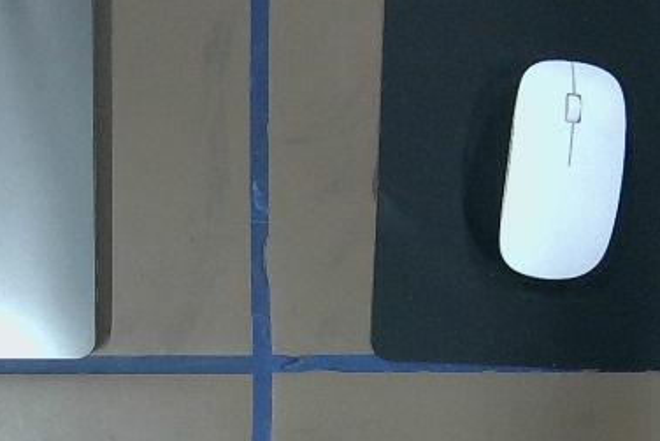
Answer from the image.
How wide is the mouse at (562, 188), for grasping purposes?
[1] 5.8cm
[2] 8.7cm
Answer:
[1] 5.8cm
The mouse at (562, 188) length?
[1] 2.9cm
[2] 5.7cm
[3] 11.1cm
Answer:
[3] 11.1cm
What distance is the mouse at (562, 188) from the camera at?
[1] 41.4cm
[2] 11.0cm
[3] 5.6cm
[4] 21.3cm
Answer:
[1] 41.4cm
